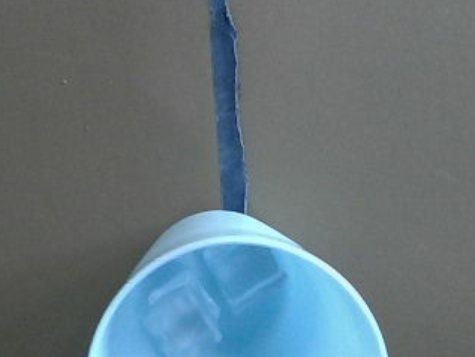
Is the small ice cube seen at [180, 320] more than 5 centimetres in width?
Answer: Nope
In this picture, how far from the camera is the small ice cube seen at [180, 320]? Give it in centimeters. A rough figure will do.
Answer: 25 centimetres
